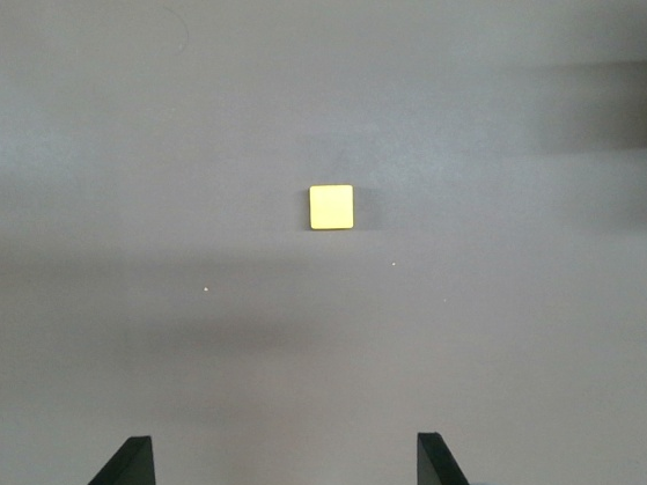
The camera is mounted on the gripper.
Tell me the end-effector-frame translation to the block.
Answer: right by 3.5 centimeters, up by 10.1 centimeters, forward by 37.2 centimeters
